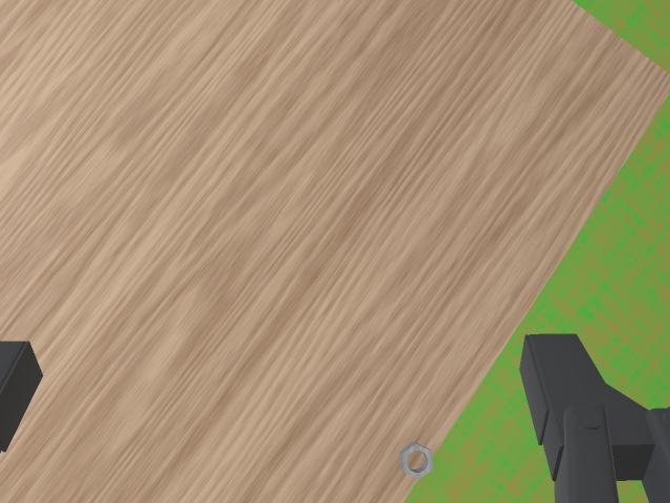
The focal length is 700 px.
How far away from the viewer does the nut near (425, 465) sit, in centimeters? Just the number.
22.4
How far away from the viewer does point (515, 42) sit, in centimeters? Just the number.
24.7
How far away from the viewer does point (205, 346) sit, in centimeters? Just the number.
22.5
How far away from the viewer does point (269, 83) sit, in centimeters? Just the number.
23.7
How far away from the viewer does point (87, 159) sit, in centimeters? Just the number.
22.8
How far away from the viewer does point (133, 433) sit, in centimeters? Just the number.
22.0
